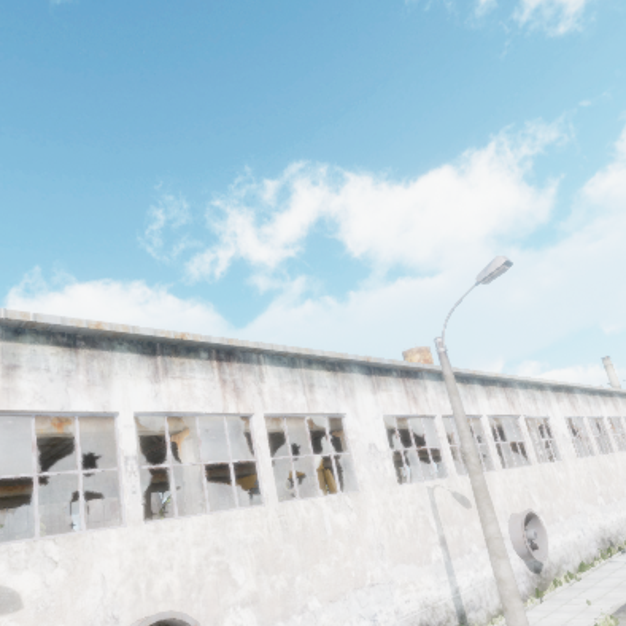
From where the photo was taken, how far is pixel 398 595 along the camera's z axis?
15.4 metres

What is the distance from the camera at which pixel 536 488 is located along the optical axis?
25046 mm

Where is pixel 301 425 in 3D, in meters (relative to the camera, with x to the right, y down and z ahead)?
(-0.50, 4.55, 19.61)

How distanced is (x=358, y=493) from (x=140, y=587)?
7.88 meters

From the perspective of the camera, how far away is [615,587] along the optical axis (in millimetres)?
20501

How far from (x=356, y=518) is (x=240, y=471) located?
688 inches

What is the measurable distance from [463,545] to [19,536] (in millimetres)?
27081

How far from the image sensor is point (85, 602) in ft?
30.5

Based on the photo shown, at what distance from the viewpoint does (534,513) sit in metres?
22.4

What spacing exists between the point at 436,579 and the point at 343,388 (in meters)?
7.39

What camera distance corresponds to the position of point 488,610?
18395 millimetres

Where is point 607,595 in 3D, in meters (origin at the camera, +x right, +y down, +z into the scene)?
(11.49, 11.16, 19.43)

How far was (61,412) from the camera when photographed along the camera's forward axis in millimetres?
10716

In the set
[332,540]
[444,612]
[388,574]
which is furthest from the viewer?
[444,612]

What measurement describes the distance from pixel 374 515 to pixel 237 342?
24.1ft

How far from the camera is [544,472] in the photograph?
26386 mm

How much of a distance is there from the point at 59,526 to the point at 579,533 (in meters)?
26.6

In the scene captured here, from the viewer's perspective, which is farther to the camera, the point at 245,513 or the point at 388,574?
the point at 388,574

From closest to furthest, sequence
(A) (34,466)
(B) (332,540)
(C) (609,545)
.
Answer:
(A) (34,466) → (B) (332,540) → (C) (609,545)

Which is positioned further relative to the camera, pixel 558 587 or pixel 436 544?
pixel 558 587

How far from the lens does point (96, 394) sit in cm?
1133

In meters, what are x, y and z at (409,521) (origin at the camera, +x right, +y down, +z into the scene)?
(3.34, 7.43, 17.27)

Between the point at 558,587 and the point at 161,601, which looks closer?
the point at 161,601
